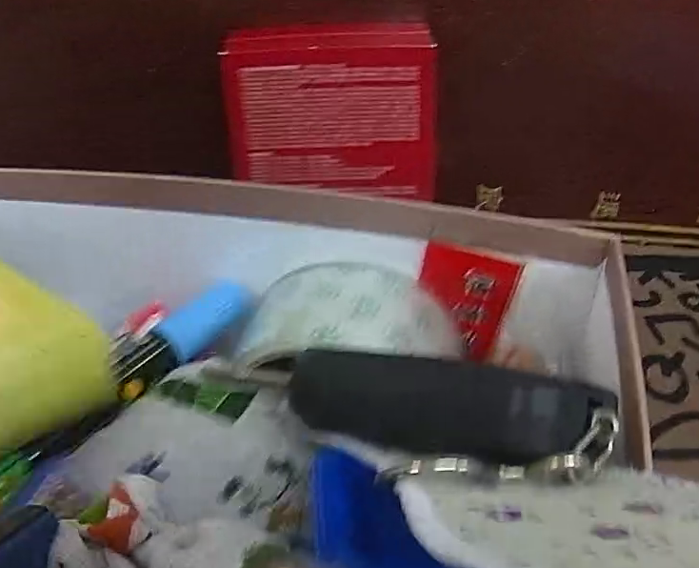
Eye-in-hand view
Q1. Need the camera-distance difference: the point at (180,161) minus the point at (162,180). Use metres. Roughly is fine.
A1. 0.14 m

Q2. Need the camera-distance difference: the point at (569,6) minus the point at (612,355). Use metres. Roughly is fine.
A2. 0.14 m

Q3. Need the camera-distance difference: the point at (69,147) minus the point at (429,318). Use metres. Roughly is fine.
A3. 0.14 m

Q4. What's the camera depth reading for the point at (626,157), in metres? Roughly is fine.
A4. 0.40 m

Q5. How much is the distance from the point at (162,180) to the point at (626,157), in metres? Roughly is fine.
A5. 0.28 m

